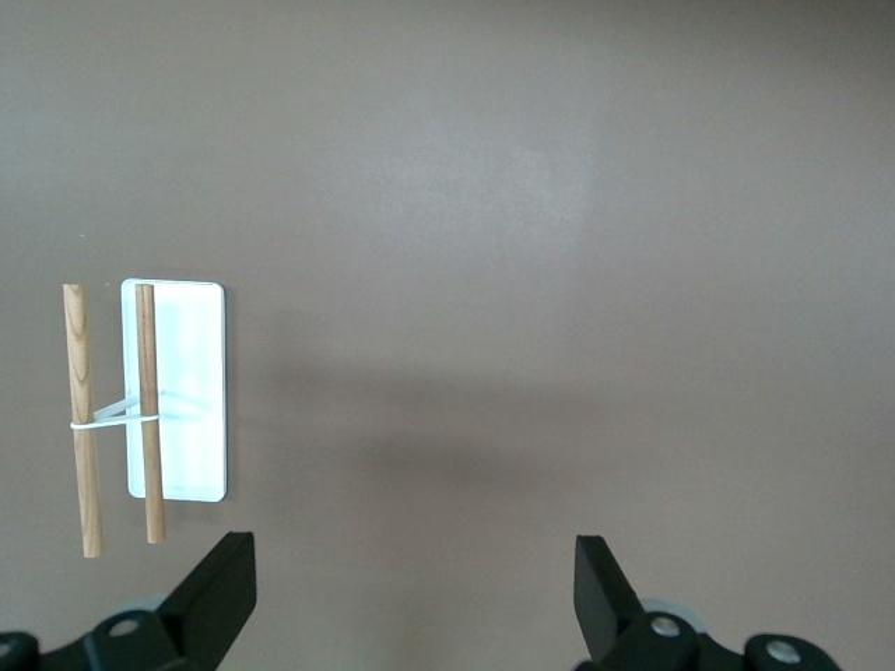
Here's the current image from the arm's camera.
**Question:** How far is the wooden rod at [73, 292] displaced sideways from the gripper fingers (centimetres)? Tell me briefly.
**Answer:** 27.4 centimeters left, roughly.

**Question:** Along the tool's pointing axis, how far past the tip is the wooden rod at [73, 292] (centimetres)? Tell me briefly.
**Answer:** 24.6 centimeters from the fingertips.

**Question:** Estimate the vertical offset, in the gripper's frame, from the end-effector axis to the wooden rod at [73, 292]. In centimetres, please. Tell me briefly.
**Answer:** Moving 7.8 centimeters up aligns it.

